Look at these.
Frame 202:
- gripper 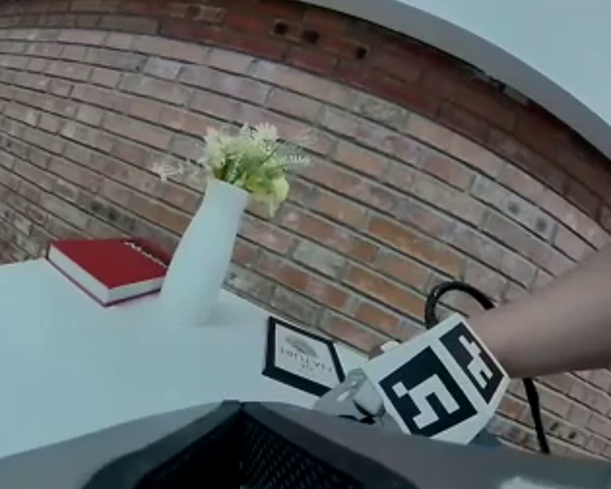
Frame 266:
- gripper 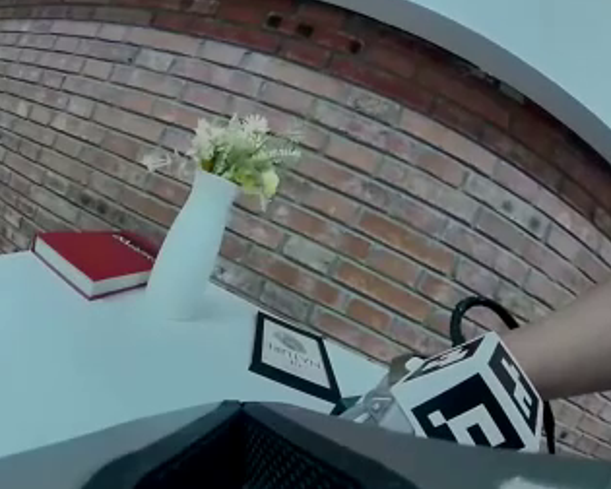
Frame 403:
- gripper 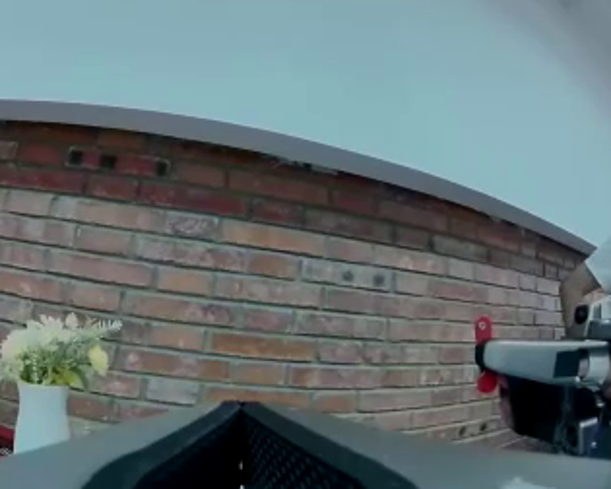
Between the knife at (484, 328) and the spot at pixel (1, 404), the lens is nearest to the knife at (484, 328).
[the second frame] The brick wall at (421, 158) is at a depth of 62.4 centimetres.
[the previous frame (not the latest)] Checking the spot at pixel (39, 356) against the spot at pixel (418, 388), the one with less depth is the spot at pixel (418, 388).
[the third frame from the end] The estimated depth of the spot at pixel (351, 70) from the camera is 62.1 centimetres.
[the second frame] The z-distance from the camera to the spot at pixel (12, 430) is 13.0 centimetres.
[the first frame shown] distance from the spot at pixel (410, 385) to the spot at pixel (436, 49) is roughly 71.7 centimetres
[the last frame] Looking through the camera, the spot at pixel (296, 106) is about 53.1 centimetres away.
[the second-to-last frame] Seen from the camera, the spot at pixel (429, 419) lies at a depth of 16.2 centimetres.
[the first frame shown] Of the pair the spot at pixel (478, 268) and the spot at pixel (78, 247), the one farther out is the spot at pixel (478, 268).
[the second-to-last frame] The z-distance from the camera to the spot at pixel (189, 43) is 61.0 centimetres.
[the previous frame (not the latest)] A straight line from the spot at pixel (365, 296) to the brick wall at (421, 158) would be 31.7 centimetres long.
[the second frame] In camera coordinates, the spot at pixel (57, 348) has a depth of 23.4 centimetres.
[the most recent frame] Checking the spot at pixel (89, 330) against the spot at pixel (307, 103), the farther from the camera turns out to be the spot at pixel (307, 103).
